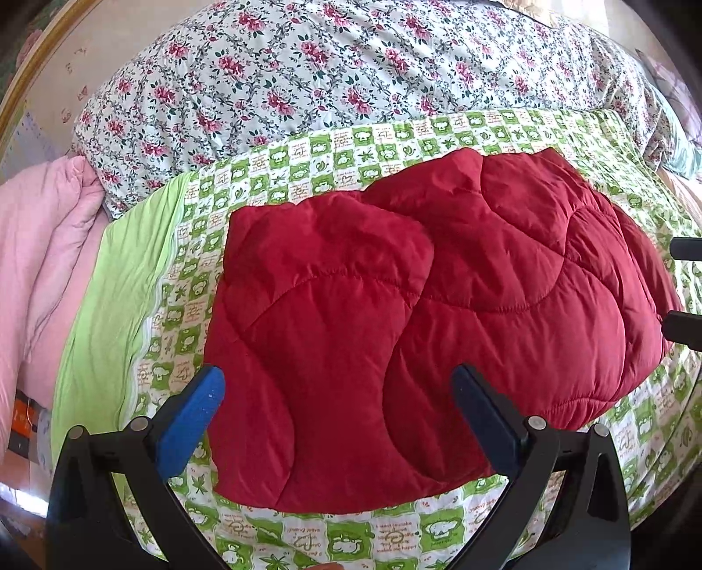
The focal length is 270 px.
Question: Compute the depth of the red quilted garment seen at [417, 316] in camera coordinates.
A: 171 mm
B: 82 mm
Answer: A

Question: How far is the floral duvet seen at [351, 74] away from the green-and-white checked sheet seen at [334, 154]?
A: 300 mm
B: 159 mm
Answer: B

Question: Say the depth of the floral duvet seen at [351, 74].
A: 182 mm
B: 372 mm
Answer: B

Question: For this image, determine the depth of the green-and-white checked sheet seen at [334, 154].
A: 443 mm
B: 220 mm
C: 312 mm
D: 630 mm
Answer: A

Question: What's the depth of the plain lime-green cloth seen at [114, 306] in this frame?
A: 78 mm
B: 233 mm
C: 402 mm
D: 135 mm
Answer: C

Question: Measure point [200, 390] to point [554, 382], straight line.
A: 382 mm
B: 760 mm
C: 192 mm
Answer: C

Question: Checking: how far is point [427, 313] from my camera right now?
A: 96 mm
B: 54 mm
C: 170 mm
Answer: C

